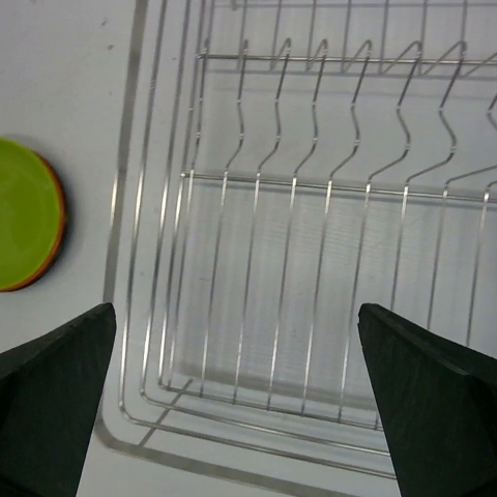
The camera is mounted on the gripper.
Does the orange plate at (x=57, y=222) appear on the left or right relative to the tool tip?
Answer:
left
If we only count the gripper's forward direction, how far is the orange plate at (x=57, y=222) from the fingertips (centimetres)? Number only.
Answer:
20.2
